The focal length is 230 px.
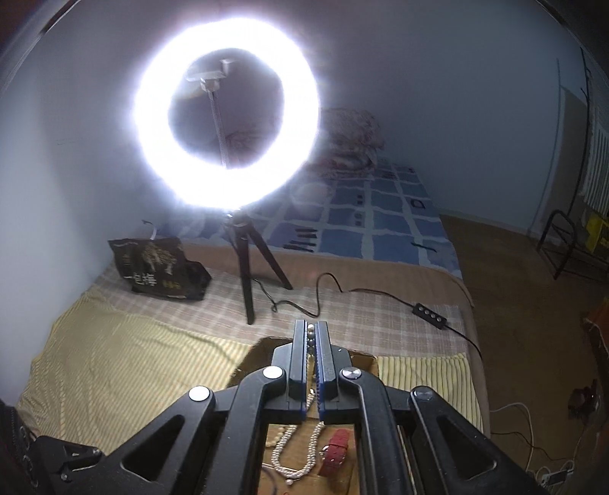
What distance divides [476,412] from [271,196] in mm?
908

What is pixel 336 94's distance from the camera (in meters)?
1.161

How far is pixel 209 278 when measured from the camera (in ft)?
1.605

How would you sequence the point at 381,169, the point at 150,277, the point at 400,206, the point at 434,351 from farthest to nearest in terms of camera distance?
the point at 381,169, the point at 400,206, the point at 150,277, the point at 434,351

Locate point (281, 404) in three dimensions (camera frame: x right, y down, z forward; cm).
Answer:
(-0.8, 4.7, 6.8)

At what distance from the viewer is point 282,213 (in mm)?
779

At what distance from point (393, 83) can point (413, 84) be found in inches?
5.00

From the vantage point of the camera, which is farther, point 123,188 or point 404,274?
point 123,188

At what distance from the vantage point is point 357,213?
772 mm

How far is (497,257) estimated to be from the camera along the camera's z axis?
1.072 m

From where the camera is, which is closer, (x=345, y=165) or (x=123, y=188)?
(x=123, y=188)

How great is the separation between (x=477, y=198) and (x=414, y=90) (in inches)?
34.53

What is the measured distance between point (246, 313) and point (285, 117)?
0.336 m

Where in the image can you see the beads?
[311, 345]

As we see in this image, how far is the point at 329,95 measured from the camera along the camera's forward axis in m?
1.169

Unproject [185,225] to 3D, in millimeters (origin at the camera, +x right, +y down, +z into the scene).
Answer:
(-435, -141, 756)

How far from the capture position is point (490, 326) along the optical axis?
2.412ft

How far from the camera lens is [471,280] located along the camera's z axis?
949 millimetres
